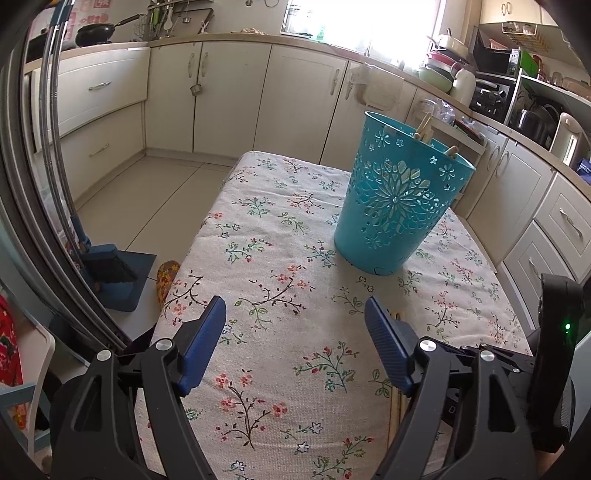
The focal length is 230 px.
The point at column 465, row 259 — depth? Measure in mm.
321

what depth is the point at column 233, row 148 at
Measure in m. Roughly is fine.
1.16

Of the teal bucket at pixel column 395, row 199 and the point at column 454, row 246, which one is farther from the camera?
point at column 454, row 246

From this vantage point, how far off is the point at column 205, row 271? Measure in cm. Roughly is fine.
20

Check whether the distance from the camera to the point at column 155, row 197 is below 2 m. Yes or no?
Yes

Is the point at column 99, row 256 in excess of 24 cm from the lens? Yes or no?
Yes

